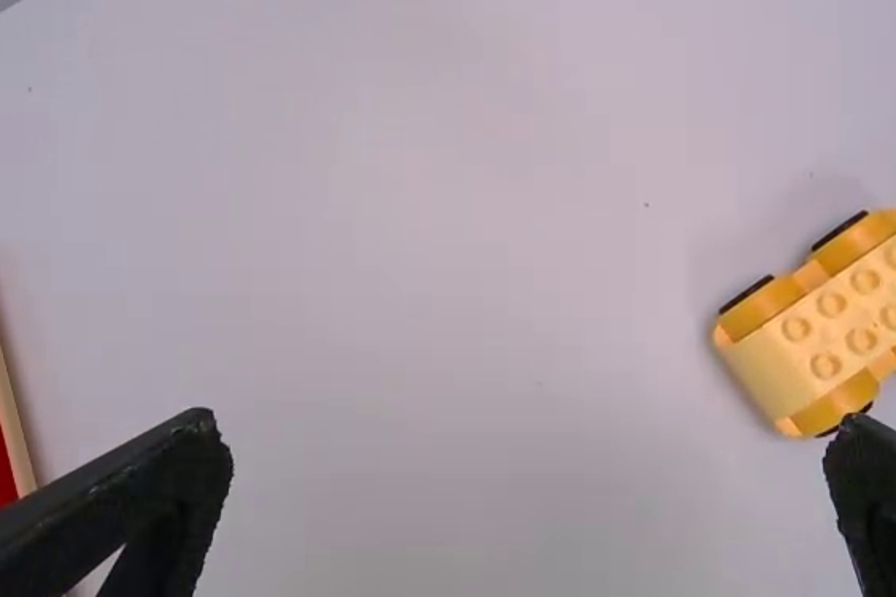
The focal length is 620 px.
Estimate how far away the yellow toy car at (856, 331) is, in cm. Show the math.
Real size: about 5.0 cm
Endpoints: (808, 261), (886, 375)
Size in pixels = sqrt((886 - 808)^2 + (375 - 261)^2) = 138 px
Depth = focal length * real size / size in pixels = 620 * 5.0 / 138 = 22.5 cm
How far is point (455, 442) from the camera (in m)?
0.268
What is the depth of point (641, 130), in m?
0.296
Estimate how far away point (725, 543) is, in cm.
24.2
